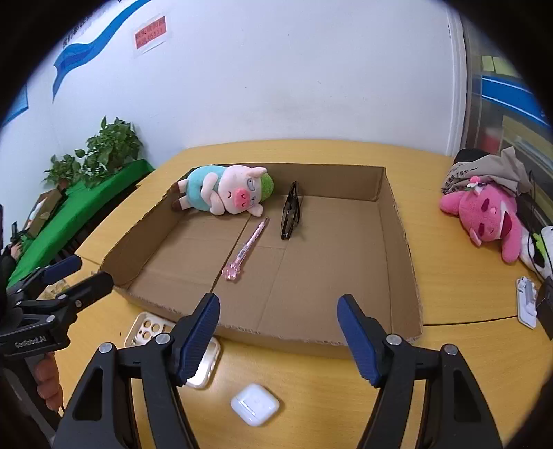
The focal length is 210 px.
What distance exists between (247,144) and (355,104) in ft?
1.613

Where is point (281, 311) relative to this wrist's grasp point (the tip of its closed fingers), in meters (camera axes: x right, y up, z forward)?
(0.007, -0.060, 0.142)

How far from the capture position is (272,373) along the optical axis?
8.27 inches

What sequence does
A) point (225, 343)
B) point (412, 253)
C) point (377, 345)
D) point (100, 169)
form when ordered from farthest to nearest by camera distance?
point (100, 169)
point (412, 253)
point (225, 343)
point (377, 345)

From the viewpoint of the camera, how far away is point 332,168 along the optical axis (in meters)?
0.404

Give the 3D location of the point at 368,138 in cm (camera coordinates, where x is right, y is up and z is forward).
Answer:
(39.1, 42.1, 76.5)

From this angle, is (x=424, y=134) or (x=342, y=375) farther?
(x=424, y=134)

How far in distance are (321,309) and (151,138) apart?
118.4cm

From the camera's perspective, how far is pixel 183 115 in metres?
0.819

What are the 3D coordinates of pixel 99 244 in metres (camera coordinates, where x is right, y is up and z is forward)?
(-0.514, -0.019, 0.461)

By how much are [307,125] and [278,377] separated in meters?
0.862

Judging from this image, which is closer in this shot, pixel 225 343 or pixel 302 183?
pixel 225 343

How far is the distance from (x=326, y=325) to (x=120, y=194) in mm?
1336

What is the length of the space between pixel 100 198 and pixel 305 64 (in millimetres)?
1213

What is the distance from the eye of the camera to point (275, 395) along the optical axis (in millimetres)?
189

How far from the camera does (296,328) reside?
250mm

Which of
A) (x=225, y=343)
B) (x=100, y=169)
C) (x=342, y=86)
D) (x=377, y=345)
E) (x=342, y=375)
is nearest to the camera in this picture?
(x=377, y=345)

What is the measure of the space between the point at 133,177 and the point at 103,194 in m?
0.246

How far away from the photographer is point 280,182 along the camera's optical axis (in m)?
0.462

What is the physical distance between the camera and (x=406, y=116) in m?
0.652

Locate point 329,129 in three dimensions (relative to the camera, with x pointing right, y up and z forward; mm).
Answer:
(224, 451, 778)

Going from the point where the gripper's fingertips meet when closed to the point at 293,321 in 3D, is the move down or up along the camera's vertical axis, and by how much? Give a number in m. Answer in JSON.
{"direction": "down", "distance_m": 0.070}

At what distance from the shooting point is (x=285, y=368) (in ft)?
0.700

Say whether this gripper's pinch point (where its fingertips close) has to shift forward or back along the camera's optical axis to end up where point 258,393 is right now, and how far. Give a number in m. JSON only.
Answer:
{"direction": "forward", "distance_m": 0.057}

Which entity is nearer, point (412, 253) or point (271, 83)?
point (412, 253)

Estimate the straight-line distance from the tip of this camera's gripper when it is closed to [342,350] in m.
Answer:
0.103

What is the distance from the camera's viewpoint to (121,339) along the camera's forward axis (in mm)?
247
